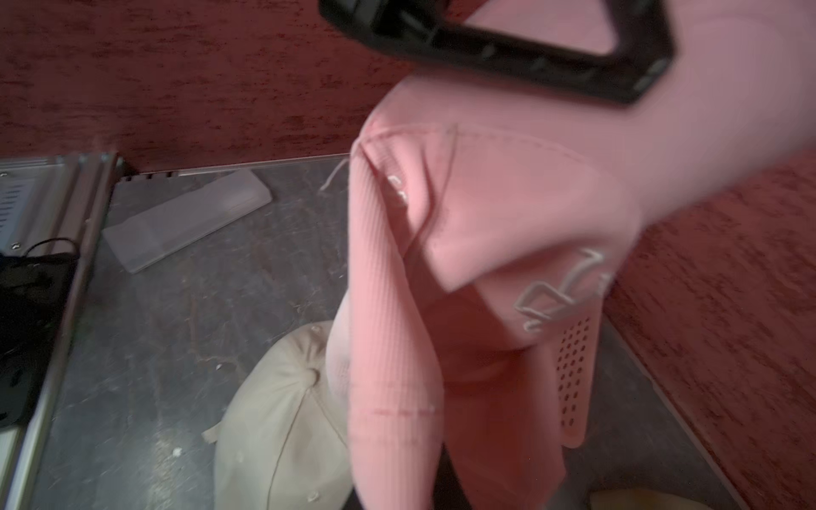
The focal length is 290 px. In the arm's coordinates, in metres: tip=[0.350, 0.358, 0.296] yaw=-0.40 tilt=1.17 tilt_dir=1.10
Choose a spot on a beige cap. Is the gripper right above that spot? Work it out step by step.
Beige cap: pixel (281, 450)
Going straight down, the gripper lands at: (361, 478)
Error right in the picture ≈ -0.066 m
Error up in the picture ≈ 0.008 m
Picture right, in the arm's axes = (cos(yaw), sin(yaw)) = (cos(-0.40), sin(-0.40)) = (0.921, -0.389)
Picture up, in the arm's axes = (-sin(yaw), cos(yaw)) = (0.389, 0.921)
Move = error right × picture right + error up × picture up = -0.066 × (0.921, -0.389) + 0.008 × (0.389, 0.921) = (-0.058, 0.033) m
Goal = tip + move = (0.350, 0.358) + (-0.058, 0.033) = (0.292, 0.391) m
Distance to move = √((-0.058)² + 0.033²) = 0.067 m
Lined up (within 0.02 m)? 0.067 ≥ 0.02, so no
